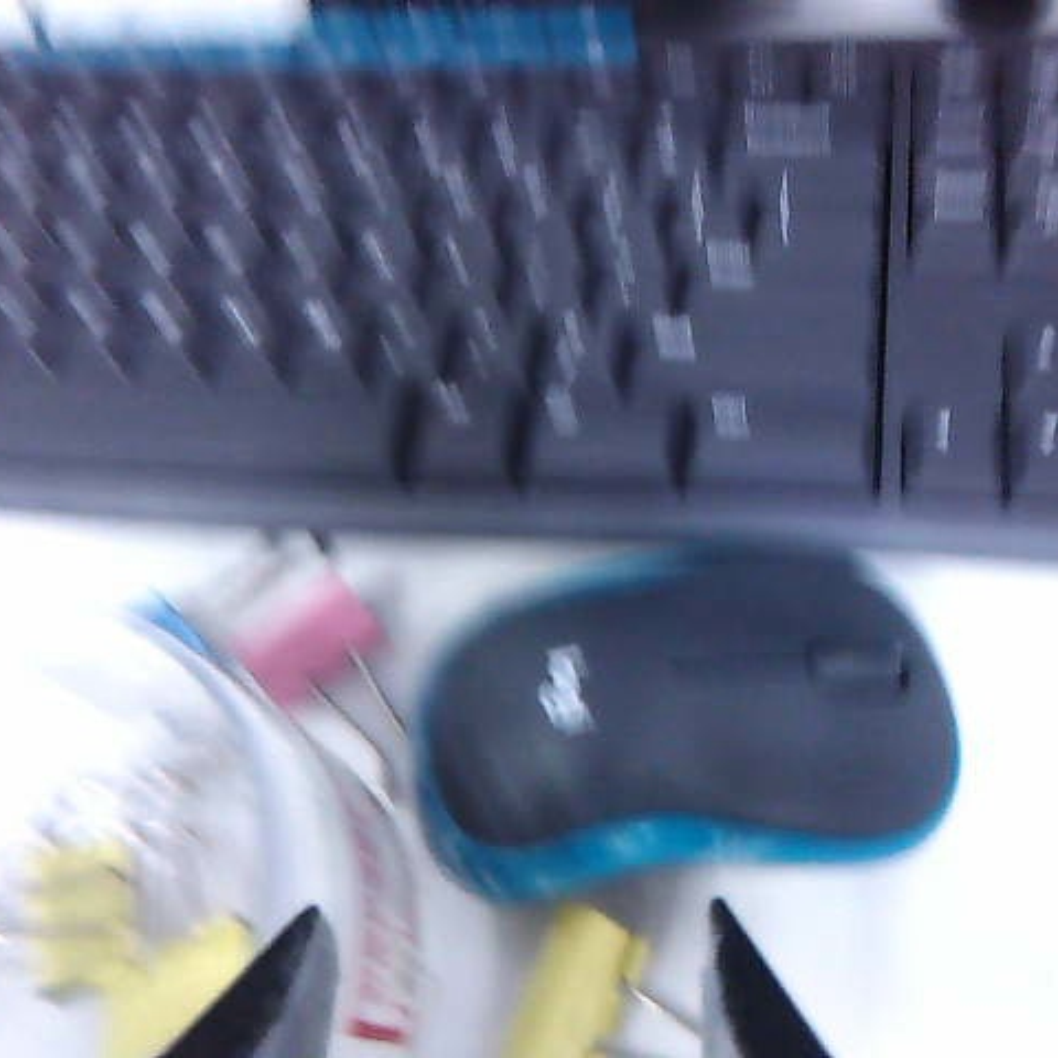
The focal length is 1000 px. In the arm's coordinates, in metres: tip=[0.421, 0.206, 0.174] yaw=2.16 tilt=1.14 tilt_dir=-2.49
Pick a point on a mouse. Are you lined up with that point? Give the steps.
Mouse: pixel (697, 704)
Where the gripper would land if lowered vertically: (630, 1039)
Gap right in the image ≈ 0.014 m
Gap up in the image ≈ 0.042 m
Image right, in the arm's axes = (cos(yaw), sin(yaw)) = (cos(2.16), sin(2.16)) = (-0.556, 0.831)
Image up, in the arm's axes = (-sin(yaw), cos(yaw)) = (-0.831, -0.556)
Move = gap right × image right + gap up × image up = 0.014 × (-0.556, 0.831) + 0.042 × (-0.831, -0.556) = (-0.043, -0.012) m
Target = tip + move = (0.421, 0.206) + (-0.043, -0.012) = (0.378, 0.194) m
Length of the move = √((-0.043)² + (-0.012)²) = 0.045 m
Lined up (within 0.02 m)? 0.045 ≥ 0.02, so no
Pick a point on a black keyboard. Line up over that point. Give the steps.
Black keyboard: pixel (578, 276)
Where the gripper would land if lowered vertically: (630, 1039)
Gap right in the image ≈ -0.011 m
Gap up in the image ≈ 0.148 m
Image right, in the arm's axes = (cos(yaw), sin(yaw)) = (cos(2.16), sin(2.16)) = (-0.556, 0.831)
Image up, in the arm's axes = (-sin(yaw), cos(yaw)) = (-0.831, -0.556)
Move = gap right × image right + gap up × image up = -0.011 × (-0.556, 0.831) + 0.148 × (-0.831, -0.556) = (-0.117, -0.091) m
Target = tip + move = (0.421, 0.206) + (-0.117, -0.091) = (0.304, 0.115) m
Length of the move = √((-0.117)² + (-0.091)²) = 0.148 m
Lined up before the move (within 0.02 m)? 0.148 ≥ 0.02, so no
